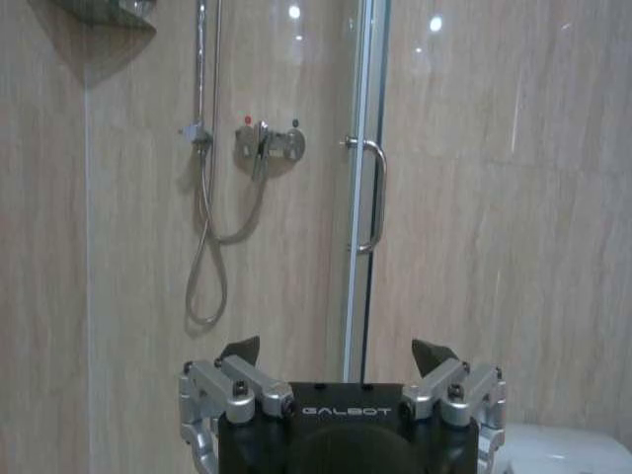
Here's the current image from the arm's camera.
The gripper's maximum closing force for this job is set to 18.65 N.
Q: How far into the scene is the point at (211,343), counting from the camera? Answer in a sentence.
A: The z-distance from the camera to the point at (211,343) is 103.3 cm.
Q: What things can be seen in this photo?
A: A shower hose, a mixer tap, a glass door with a handle, tiled walls, a corner shelf, a white object and a robot gripper.
Q: Estimate the camera's range to the point at (270,272). Answer in a sentence.
A: In this image, the depth of the point at (270,272) is roughly 101.4 cm.
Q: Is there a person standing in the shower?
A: No, nobody is there.
Q: Give an estimate of the distance between the point at (270,272) and the shower hose near (209,258). Answer in a sentence.
A: The straight-line distance between the point at (270,272) and the shower hose near (209,258) is 19.3 cm.
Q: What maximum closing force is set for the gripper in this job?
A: The maximum closing force is set to 18.65 N.
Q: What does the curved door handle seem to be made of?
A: Shiny metal
